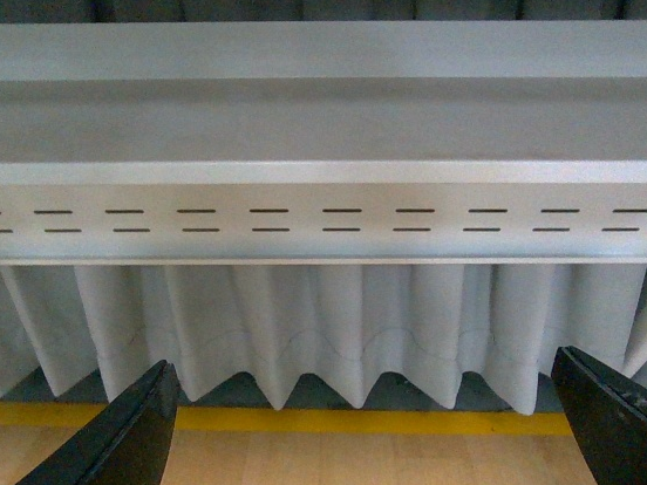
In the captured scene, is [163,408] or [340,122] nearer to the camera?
[163,408]

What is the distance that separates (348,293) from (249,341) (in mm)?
187

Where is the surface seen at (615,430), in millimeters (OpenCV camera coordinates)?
(50, 32, 80)

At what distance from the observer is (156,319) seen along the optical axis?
74.5 cm

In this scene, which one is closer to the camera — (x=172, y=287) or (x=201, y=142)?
(x=201, y=142)

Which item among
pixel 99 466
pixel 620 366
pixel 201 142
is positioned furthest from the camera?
pixel 620 366

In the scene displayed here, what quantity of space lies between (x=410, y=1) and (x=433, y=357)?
0.490 m

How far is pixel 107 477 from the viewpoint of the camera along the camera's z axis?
2.82 inches

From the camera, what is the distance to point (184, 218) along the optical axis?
544 mm

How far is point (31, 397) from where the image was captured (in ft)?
2.589

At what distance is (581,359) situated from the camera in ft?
0.292

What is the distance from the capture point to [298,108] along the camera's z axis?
0.449 metres

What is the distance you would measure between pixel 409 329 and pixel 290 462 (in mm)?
280

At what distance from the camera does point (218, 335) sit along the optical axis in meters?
0.755

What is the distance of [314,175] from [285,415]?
480 millimetres

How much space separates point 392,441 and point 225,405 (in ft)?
0.931

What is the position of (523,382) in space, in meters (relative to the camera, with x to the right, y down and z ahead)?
(0.285, 0.201, 0.667)

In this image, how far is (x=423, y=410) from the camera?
0.795 meters

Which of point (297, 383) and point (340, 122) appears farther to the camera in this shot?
point (297, 383)

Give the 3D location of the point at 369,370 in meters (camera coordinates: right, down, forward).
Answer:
(0.075, 0.208, 0.752)

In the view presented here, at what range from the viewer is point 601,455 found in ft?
0.280

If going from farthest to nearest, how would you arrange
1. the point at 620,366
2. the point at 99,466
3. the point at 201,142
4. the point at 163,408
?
the point at 620,366, the point at 201,142, the point at 163,408, the point at 99,466

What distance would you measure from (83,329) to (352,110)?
1.896 feet
